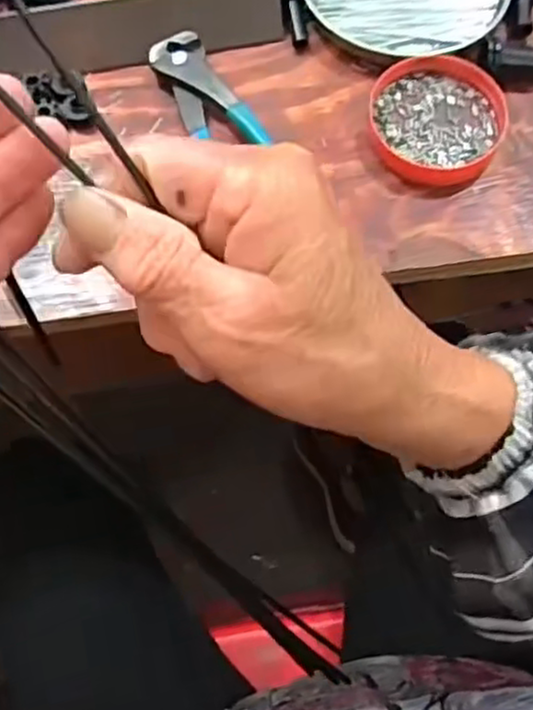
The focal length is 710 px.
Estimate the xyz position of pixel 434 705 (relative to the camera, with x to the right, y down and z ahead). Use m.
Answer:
(0.075, 0.157, 0.309)

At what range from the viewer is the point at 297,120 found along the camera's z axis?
1.464ft

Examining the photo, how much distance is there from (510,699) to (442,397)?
161mm

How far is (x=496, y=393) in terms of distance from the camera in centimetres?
22.6

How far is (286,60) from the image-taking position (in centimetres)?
46.4

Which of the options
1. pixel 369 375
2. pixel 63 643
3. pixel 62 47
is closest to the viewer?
pixel 369 375

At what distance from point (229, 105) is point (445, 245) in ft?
0.50

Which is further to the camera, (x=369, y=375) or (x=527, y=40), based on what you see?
(x=527, y=40)

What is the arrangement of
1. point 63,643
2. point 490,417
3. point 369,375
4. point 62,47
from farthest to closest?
point 63,643
point 62,47
point 490,417
point 369,375

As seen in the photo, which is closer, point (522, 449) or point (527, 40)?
point (522, 449)

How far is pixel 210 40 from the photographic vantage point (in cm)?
46.5

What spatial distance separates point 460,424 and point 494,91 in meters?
0.29

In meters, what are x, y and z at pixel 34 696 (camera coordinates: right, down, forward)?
(-0.173, 0.256, 0.540)

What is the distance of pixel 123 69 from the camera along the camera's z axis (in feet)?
1.53

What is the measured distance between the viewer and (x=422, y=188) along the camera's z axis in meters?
0.42

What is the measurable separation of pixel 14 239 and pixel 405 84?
12.04 inches

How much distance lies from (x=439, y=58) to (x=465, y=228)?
116 millimetres

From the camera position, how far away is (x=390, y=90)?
44.3 cm

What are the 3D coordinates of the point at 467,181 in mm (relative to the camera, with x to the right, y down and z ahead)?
(120, -103, 423)

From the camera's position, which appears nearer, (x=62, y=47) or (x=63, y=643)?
(x=62, y=47)

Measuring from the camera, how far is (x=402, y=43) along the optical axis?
0.46 meters

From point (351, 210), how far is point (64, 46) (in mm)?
206

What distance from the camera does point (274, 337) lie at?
7.66 inches
